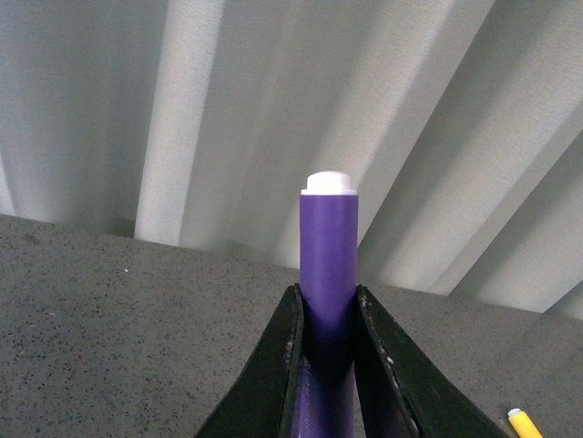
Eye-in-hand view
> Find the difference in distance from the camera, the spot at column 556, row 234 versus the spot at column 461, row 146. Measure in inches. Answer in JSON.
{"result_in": 3.0}
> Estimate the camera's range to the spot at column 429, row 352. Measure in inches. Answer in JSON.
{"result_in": 14.8}
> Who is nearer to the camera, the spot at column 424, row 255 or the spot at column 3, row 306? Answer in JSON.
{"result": "spot at column 3, row 306"}
